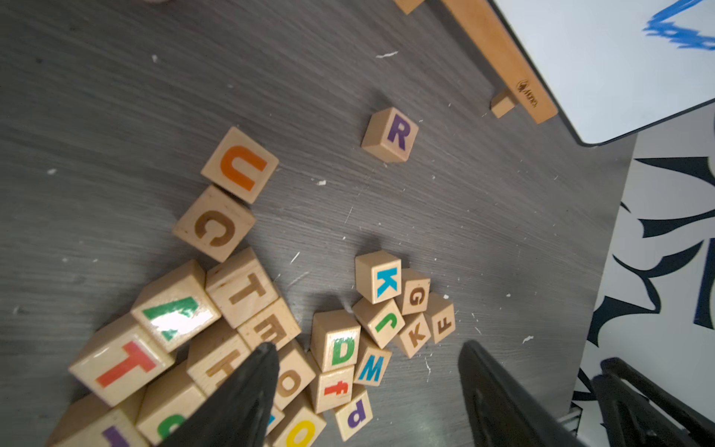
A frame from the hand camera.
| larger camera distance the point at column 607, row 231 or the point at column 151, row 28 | The point at column 607, row 231 |
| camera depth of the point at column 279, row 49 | 16.8 cm |
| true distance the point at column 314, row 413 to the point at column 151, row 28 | 24.8 cm |
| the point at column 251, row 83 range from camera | 16.2 cm |
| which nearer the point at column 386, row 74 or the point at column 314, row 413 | The point at column 314, row 413 |
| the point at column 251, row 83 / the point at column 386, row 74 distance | 11.0 cm |
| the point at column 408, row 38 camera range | 22.2 cm |
